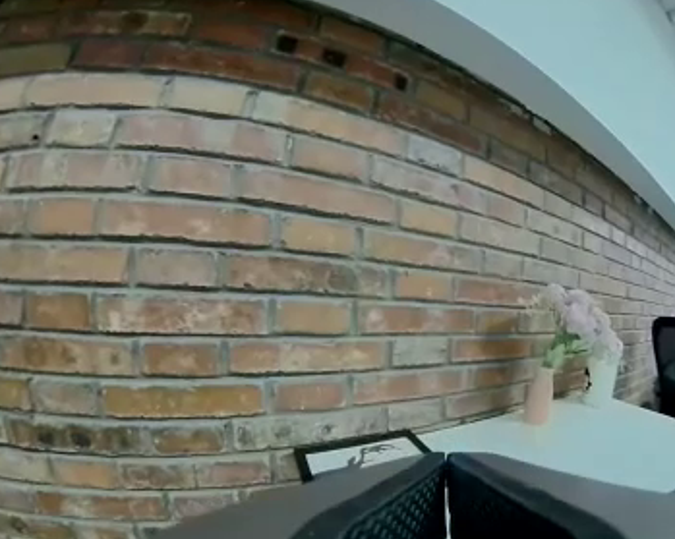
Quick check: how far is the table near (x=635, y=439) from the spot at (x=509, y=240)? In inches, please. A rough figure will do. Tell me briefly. The spot at (x=509, y=240) lies at a distance from the table near (x=635, y=439) of about 20 in.
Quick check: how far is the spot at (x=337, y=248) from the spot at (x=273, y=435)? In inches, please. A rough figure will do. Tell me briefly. The spot at (x=273, y=435) lies at a distance from the spot at (x=337, y=248) of about 11 in.
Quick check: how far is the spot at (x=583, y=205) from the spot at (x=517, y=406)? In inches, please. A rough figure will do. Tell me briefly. The spot at (x=517, y=406) lies at a distance from the spot at (x=583, y=205) of about 22 in.
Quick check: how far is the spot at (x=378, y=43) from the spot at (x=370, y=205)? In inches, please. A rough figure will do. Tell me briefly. The spot at (x=370, y=205) lies at a distance from the spot at (x=378, y=43) of about 12 in.
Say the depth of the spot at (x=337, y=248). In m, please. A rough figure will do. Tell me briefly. In this image, the depth of the spot at (x=337, y=248) is roughly 0.44 m.
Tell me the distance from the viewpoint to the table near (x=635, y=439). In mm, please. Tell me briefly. The table near (x=635, y=439) has a depth from the camera of 304 mm.
